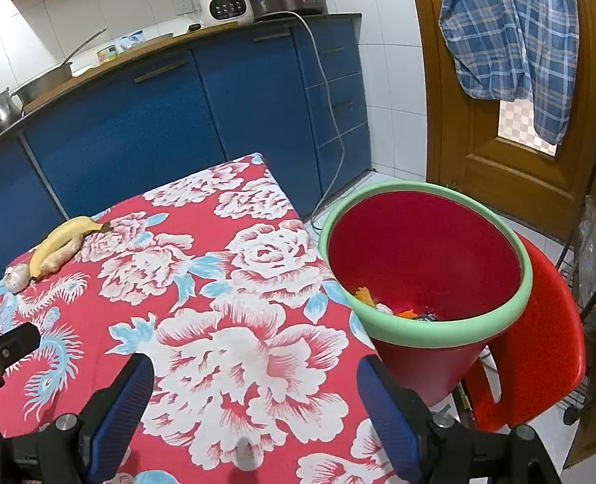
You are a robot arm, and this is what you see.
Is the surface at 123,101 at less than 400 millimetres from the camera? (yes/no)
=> no
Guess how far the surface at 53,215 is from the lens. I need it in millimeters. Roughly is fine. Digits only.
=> 552
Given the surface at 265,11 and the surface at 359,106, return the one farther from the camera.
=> surface at 359,106
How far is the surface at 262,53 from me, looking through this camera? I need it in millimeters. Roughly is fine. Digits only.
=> 824
